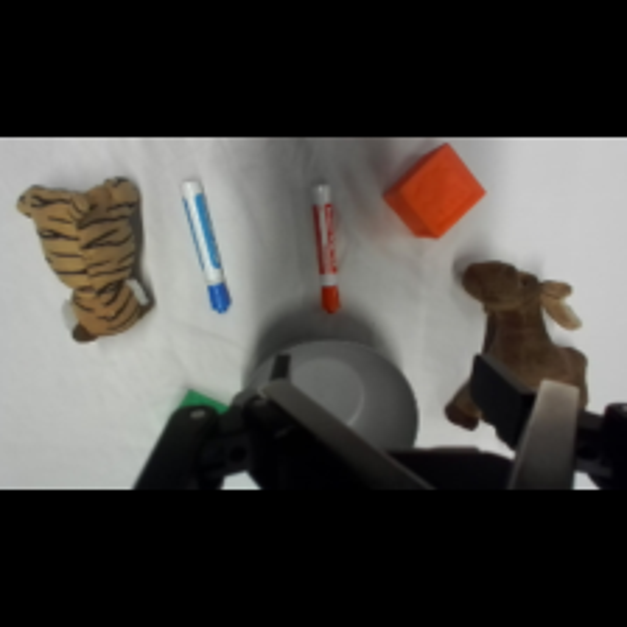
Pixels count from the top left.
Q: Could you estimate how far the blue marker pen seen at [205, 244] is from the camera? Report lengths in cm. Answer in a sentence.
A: It's roughly 31.5 cm from the lens.
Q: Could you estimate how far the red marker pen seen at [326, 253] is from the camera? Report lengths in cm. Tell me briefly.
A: Maybe 32.3 cm.
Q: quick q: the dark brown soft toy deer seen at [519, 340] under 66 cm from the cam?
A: yes
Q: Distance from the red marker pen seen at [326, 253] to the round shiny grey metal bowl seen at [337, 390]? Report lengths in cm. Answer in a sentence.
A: I get 15.0 cm.
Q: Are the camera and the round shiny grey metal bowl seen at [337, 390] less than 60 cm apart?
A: yes
